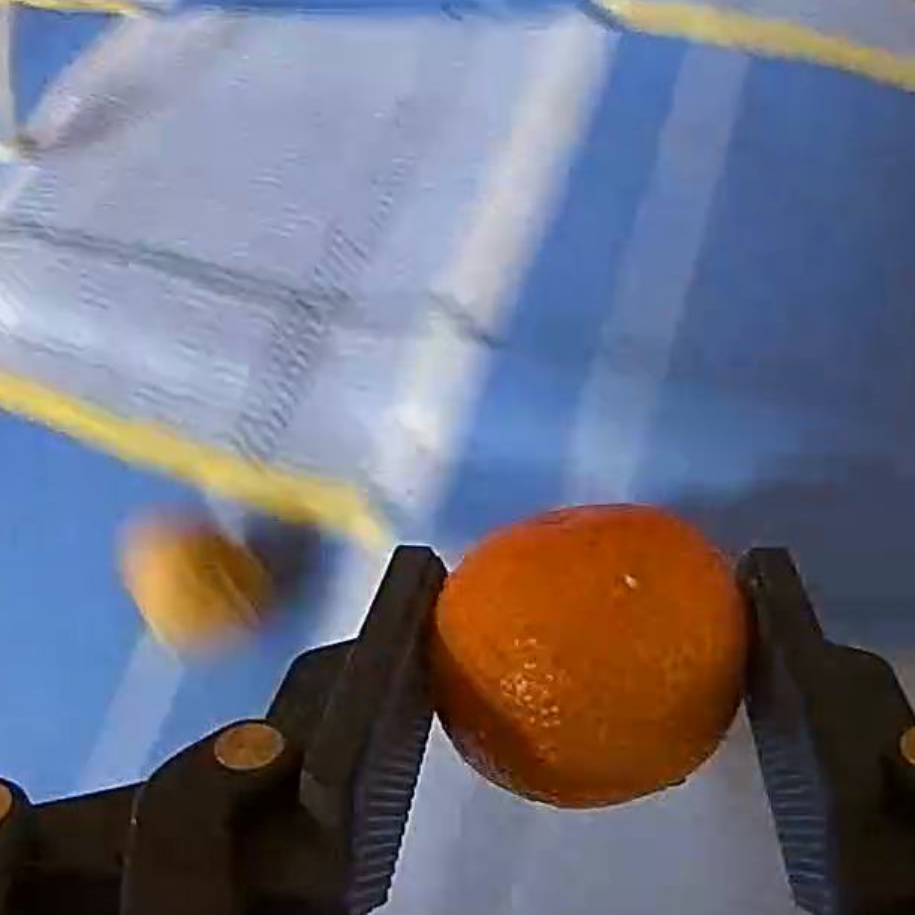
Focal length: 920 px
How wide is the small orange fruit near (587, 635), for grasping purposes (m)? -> 0.035
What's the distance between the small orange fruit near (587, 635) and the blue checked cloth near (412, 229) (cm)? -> 14.3
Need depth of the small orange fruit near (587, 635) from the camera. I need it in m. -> 0.095
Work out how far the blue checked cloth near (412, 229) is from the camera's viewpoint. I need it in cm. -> 22.0
